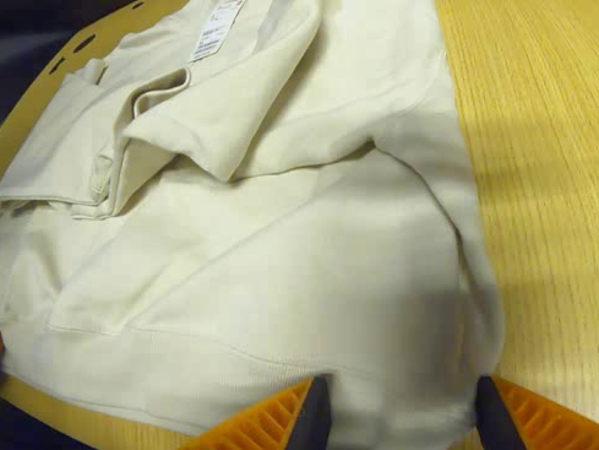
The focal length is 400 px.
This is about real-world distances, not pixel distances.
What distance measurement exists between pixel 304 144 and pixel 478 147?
0.323 feet

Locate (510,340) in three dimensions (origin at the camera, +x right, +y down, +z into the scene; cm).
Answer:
(8.1, 5.4, 13.4)

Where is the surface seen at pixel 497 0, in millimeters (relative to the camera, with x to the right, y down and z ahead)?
(159, -223, 255)

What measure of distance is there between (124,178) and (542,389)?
0.871ft

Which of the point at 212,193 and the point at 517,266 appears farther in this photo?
the point at 212,193

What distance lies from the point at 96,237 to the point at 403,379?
24.2 centimetres

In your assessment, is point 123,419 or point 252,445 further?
point 123,419

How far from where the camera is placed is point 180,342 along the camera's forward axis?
0.185 metres

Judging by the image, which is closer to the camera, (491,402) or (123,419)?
(491,402)

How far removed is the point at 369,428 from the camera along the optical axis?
13.5 cm

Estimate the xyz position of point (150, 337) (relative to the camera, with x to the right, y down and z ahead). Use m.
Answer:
(-0.083, 0.068, 0.195)

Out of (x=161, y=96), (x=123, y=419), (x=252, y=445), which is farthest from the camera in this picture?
(x=161, y=96)

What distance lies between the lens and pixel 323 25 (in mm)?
276

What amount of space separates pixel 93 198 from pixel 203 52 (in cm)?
21.5

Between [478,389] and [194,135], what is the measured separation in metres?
0.197

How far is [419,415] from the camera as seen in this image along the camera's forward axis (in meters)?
0.131

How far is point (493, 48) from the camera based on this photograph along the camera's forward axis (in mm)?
223

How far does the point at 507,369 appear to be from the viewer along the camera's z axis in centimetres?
12.9

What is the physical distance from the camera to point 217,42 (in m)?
0.375

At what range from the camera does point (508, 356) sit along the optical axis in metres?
0.131

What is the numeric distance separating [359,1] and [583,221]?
0.280 metres

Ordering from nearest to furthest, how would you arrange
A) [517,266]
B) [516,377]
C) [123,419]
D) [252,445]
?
[252,445]
[516,377]
[517,266]
[123,419]

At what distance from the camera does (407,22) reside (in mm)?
259
